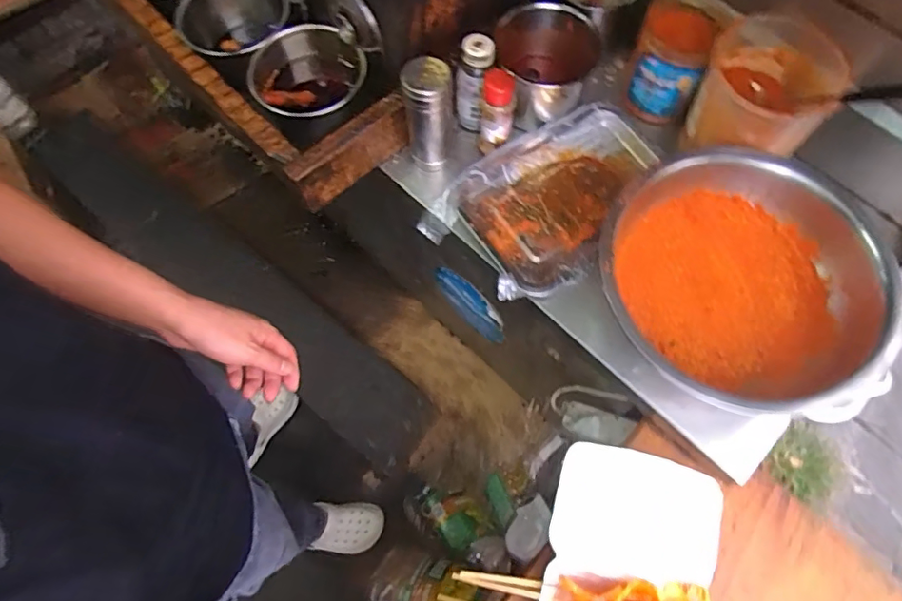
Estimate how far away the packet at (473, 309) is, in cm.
108.8
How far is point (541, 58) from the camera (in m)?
0.74
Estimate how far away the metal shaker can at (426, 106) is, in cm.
73.3
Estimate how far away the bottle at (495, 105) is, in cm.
75.0
